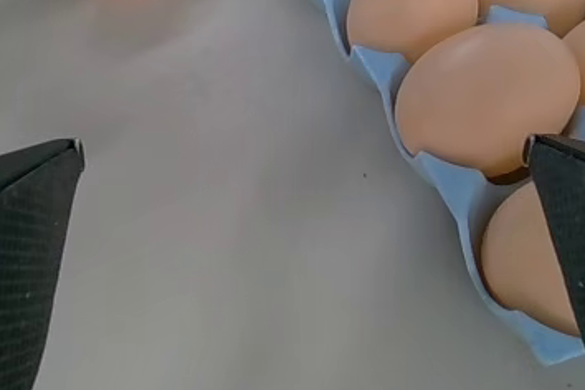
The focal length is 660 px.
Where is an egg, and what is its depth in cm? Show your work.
Position in the image: (494, 85)
Edge pixels: (411, 71), (569, 118)
Size in pixels = √((569 - 411)² + (118 - 71)²) = 165 px
Physical size ≈ 4.4 cm
Depth = focal length · physical size / size in pixels = 660 · 4.4 / 165 = 17.6 cm
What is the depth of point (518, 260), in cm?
14.7
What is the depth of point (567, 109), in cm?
17.4
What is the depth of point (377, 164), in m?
0.217
